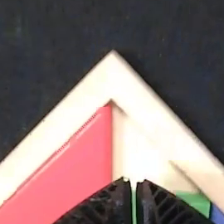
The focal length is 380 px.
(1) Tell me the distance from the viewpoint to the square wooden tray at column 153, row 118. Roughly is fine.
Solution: Approx. 5in
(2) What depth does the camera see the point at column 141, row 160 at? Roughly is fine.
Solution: Approx. 5in
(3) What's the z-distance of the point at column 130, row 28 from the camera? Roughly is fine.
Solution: Approx. 5in
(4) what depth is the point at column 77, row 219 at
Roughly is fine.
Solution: Approx. 4in
